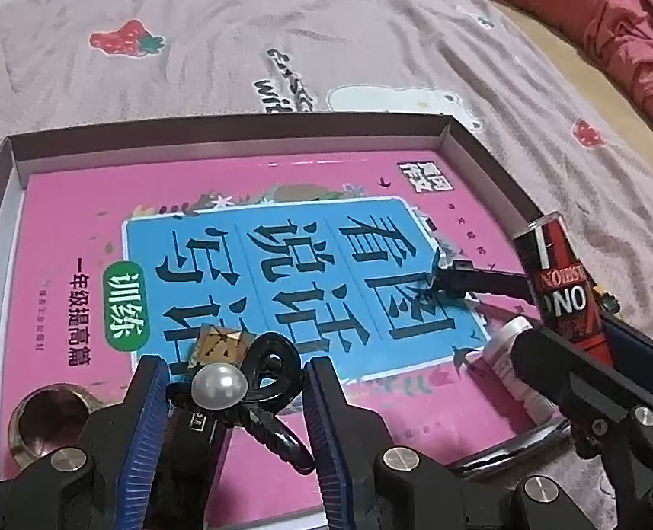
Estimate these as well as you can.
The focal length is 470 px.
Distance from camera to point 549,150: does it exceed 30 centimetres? yes
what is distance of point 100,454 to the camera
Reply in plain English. Seen from the camera, point 100,454 lies at a depth of 7.7 centimetres.
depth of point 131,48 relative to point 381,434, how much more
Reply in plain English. The range offset of point 131,48 beyond point 381,434 is 27.2 centimetres.
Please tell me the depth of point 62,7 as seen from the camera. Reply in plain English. The z-distance from the camera to point 62,7 is 39.3 centimetres.
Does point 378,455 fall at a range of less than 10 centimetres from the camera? yes
